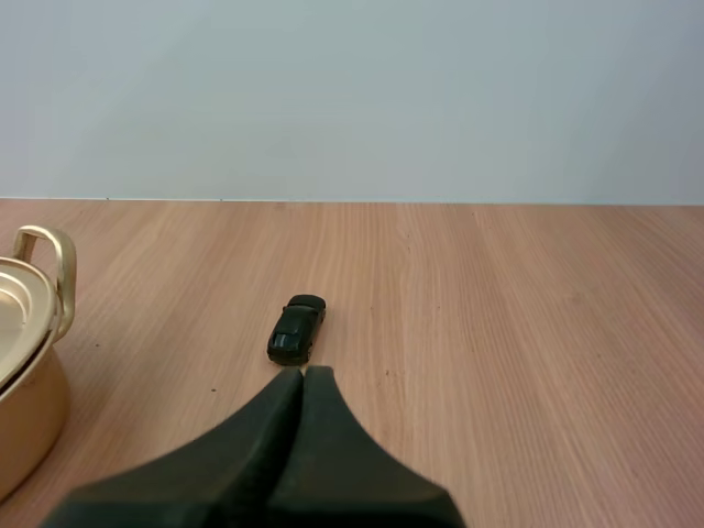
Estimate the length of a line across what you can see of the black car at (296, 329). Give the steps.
Physical size ≈ 2.8 cm
Edges: (277, 322), (315, 336)
Apparent size = √((315 − 277)² + (336 − 322)²) = 40 px
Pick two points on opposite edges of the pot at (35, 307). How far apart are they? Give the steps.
Physical size ≈ 13.8 cm
Edges: (37, 227), (37, 464)
Apparent size = 464 − 227 = 237 px
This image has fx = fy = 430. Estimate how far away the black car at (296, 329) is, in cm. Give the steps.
Distance = focal length × physical size ÷ apparent size = 430 × 2.8 ÷ 40 = 30.1 cm
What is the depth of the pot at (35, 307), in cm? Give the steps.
Distance = focal length × physical size ÷ apparent size = 430 × 13.8 ÷ 237 = 25.0 cm
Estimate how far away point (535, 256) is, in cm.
39.0
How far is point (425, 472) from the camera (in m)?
0.23
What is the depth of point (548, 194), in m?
0.47
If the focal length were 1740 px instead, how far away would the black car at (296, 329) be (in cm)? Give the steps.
Distance = focal length × physical size ÷ apparent size = 1740 × 2.8 ÷ 40 = 121.8 cm
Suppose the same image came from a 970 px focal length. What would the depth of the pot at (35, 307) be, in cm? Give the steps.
Distance = focal length × physical size ÷ apparent size = 970 × 13.8 ÷ 237 = 56.5 cm
